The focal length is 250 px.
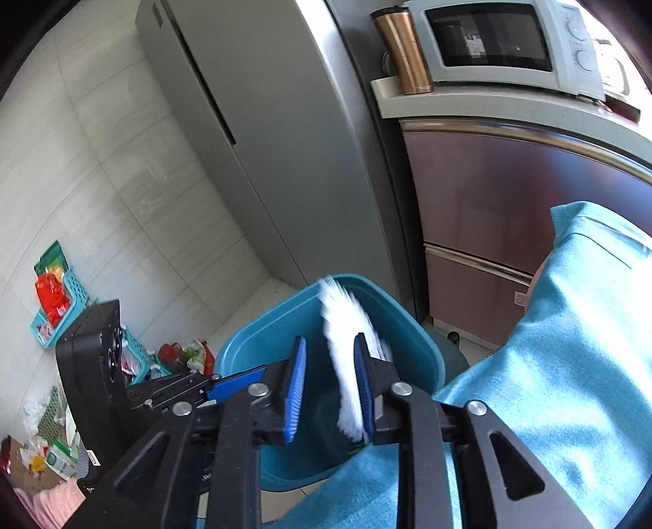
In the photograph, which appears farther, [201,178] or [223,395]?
[201,178]

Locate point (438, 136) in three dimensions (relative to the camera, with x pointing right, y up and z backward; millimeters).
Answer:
(207, 273, -377)

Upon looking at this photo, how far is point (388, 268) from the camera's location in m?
0.644

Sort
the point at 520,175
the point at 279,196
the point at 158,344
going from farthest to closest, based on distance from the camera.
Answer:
the point at 158,344
the point at 279,196
the point at 520,175

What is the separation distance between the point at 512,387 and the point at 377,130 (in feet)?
1.664

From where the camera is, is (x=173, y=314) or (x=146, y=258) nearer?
(x=146, y=258)

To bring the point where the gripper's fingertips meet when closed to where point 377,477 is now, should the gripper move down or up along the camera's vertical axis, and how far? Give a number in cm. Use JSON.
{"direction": "down", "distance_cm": 5.9}

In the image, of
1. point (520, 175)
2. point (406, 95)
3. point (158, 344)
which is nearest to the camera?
point (520, 175)

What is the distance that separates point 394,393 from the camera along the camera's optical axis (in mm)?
75

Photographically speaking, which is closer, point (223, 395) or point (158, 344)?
point (223, 395)

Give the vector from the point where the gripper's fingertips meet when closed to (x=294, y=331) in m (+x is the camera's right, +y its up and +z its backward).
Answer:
(-0.042, -0.024, -0.174)

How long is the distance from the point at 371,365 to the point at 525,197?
1.487 ft

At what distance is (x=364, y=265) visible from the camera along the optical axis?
714mm

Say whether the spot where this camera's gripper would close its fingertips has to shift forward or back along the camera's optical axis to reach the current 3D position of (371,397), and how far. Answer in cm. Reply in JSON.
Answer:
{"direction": "back", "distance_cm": 5.3}

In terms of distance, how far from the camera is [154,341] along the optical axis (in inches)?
41.87

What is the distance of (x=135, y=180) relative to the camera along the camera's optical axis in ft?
2.623

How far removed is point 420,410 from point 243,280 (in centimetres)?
138.9

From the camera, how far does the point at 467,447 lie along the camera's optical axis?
53 millimetres

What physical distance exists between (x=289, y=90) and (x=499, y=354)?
21.96 inches

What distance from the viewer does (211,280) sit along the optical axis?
1.227m

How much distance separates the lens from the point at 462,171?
396 millimetres

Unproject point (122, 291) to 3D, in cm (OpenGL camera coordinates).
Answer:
(-97.9, -4.5, -89.9)

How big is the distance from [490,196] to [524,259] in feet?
0.524

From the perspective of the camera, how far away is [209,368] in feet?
3.792

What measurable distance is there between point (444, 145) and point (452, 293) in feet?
1.322

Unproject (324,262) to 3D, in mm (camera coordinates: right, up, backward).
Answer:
(-12, 68, -876)

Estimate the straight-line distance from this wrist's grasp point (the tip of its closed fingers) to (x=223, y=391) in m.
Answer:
0.106
